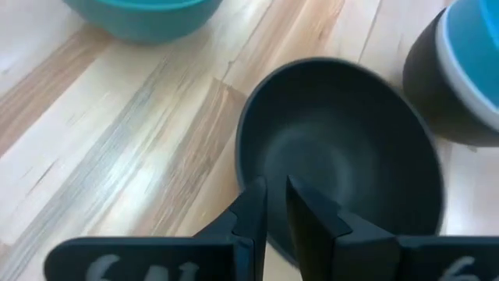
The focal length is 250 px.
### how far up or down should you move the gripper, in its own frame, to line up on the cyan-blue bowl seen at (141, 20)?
up: 7.5 centimeters

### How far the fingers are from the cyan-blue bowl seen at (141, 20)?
14.1 centimeters

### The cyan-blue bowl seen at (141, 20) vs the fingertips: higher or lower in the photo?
higher

